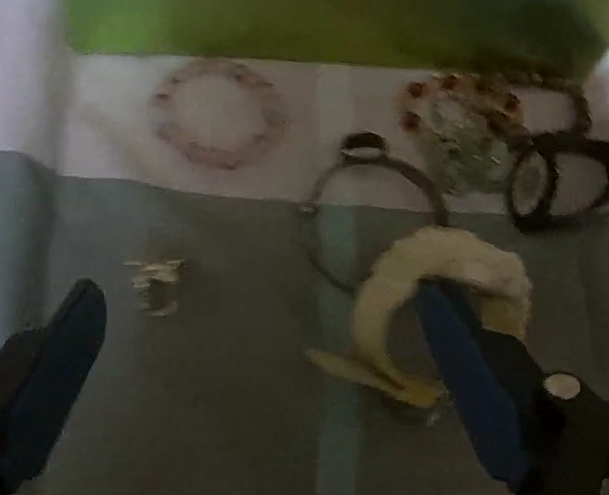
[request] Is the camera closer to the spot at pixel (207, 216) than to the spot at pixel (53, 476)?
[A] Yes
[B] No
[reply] B
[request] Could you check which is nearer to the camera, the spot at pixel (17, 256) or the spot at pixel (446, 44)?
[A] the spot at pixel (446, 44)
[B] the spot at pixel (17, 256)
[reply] B
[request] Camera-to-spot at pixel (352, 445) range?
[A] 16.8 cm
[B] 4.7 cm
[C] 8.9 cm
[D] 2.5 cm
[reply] A
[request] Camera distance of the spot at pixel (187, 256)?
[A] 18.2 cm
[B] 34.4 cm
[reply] A
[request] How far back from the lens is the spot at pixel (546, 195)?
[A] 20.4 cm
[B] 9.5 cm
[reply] A
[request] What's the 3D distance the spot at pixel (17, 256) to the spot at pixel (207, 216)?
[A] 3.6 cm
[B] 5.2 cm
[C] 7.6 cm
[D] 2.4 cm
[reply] C
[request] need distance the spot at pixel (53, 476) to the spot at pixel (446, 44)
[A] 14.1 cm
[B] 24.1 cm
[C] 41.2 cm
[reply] B
